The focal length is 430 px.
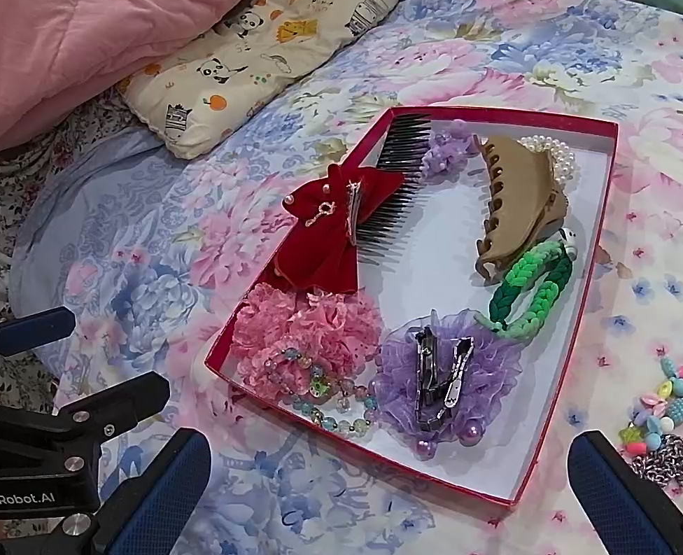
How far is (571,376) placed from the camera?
207mm

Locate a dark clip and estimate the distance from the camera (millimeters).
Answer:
(426,369), 208 millimeters

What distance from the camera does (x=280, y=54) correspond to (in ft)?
1.955

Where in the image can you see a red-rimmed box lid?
(577, 311)

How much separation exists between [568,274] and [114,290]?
41.6 centimetres

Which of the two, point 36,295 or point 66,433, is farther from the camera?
point 36,295

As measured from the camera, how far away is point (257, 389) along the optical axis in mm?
266

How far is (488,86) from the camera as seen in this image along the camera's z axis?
399 millimetres

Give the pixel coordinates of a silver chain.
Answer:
[672,461]

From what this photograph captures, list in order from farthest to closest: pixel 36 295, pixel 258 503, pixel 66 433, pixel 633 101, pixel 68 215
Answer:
1. pixel 68 215
2. pixel 36 295
3. pixel 633 101
4. pixel 258 503
5. pixel 66 433

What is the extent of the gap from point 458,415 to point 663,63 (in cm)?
43.0

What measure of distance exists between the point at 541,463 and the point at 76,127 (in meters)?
0.755

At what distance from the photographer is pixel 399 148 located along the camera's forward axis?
1.135 feet

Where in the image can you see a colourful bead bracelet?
[675, 395]

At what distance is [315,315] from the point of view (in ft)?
0.834

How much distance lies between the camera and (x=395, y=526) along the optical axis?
19.4cm

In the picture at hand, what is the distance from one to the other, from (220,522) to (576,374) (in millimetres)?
238

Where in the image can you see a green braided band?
(532, 286)

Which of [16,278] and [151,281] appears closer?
[151,281]

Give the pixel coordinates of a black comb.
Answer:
(402, 142)

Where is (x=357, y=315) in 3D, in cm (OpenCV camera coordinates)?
(0.9, 2.2, 25.6)

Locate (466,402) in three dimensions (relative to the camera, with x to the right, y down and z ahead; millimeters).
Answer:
(60, 61, 197)

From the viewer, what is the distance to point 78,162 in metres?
0.573
